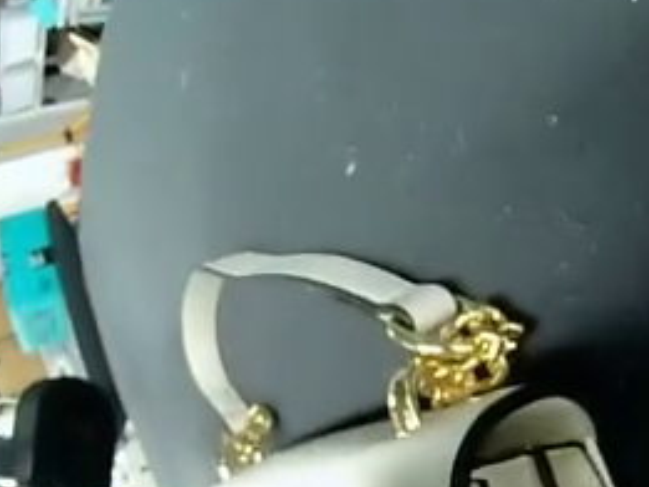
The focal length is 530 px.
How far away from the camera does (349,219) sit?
16.1 centimetres

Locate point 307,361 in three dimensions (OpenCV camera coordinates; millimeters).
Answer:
(-7, 45, 200)

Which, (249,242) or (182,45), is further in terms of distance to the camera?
(182,45)

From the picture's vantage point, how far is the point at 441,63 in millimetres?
120

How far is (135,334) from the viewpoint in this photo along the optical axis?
0.501 metres

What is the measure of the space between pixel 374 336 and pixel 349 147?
0.058 metres

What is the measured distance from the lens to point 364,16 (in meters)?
0.141

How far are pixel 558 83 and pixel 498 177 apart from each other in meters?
0.026

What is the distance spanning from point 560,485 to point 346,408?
3.92 inches

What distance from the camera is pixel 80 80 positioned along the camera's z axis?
3329 mm

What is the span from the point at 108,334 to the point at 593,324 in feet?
2.265

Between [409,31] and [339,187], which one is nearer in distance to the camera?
[409,31]

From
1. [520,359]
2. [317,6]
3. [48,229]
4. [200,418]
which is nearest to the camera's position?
[520,359]

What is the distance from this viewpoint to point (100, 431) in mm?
303

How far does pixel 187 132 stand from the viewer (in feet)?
0.887

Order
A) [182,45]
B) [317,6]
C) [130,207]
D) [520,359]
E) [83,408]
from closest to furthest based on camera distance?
[520,359]
[317,6]
[182,45]
[83,408]
[130,207]

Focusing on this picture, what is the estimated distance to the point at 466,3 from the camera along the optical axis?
111 mm

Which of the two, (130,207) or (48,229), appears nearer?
(130,207)

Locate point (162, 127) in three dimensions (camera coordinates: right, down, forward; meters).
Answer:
(-0.099, -0.072, 0.305)

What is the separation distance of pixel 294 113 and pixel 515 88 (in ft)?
0.295

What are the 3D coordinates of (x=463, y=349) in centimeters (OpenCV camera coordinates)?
(3.2, 2.4, 11.6)

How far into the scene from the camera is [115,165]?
0.440 m

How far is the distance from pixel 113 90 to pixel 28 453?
11.62 inches
